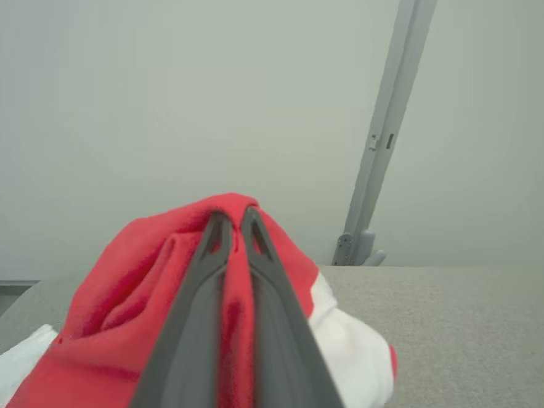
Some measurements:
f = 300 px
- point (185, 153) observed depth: 64cm.
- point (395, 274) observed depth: 50cm.
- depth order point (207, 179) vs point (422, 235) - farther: Point (422, 235).
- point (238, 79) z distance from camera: 59cm.
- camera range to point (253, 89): 60cm.
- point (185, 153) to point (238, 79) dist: 19cm.
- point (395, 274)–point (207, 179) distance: 42cm.
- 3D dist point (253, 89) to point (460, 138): 49cm.
